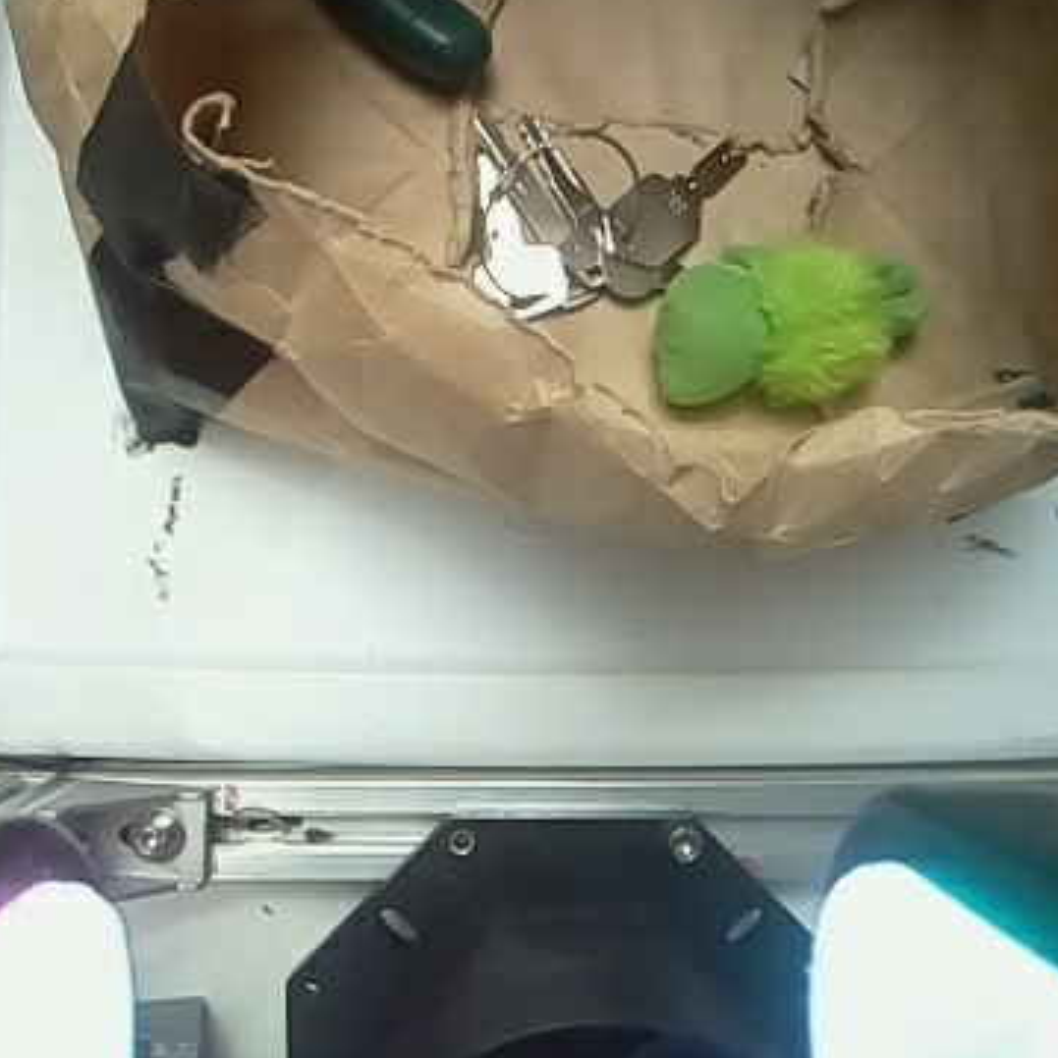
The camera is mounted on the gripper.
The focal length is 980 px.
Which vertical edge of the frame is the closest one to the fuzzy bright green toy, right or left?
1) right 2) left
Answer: 1)
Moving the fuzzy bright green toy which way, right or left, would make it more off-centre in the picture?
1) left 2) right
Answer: 2)
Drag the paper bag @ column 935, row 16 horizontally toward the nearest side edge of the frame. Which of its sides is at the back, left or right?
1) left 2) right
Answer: 1)
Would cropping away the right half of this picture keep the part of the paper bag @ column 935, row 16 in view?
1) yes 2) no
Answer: 2)
